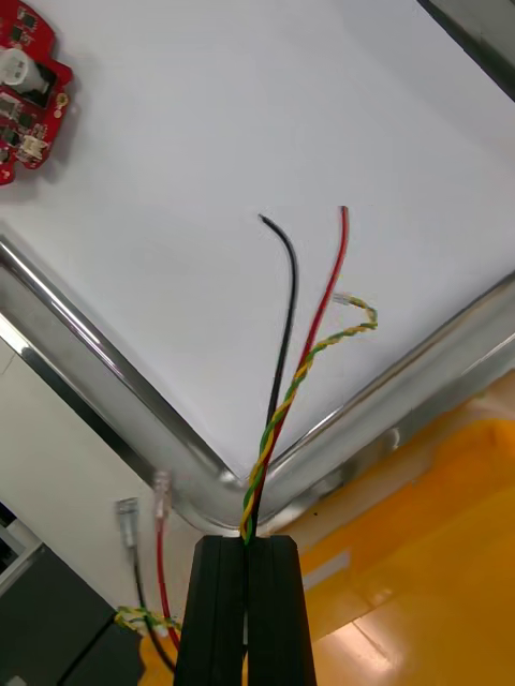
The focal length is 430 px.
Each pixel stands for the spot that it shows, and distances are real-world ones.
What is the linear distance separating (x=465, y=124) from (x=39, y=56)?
0.197m

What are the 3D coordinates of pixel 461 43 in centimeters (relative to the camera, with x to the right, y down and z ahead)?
(8.4, -11.8, 16.5)

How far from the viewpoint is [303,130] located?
18.8 centimetres

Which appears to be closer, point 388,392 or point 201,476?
point 388,392

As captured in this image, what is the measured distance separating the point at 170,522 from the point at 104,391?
0.100 metres

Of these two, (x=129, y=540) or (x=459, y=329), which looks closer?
(x=459, y=329)

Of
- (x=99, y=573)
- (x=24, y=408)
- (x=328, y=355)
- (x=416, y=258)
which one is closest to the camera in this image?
(x=416, y=258)

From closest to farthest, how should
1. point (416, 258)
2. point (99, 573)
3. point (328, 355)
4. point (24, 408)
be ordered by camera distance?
point (416, 258), point (328, 355), point (24, 408), point (99, 573)

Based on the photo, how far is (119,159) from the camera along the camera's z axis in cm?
21.0

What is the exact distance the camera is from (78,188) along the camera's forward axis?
0.219 meters

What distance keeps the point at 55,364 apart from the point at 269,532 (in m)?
0.139

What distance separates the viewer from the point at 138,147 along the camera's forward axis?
0.207m

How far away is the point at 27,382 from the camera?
262 mm

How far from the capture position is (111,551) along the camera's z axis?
284 mm

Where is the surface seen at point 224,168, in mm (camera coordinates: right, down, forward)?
(-11, -83, 200)

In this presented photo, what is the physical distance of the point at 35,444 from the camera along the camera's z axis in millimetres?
273

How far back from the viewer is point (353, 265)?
199 millimetres

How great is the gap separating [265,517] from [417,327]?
121 mm

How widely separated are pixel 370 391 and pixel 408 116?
0.410 ft

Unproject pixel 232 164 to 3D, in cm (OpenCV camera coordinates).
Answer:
(-0.8, -8.4, 19.9)

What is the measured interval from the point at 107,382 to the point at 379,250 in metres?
0.155

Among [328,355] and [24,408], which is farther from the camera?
[24,408]

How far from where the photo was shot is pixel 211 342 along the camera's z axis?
22.5cm
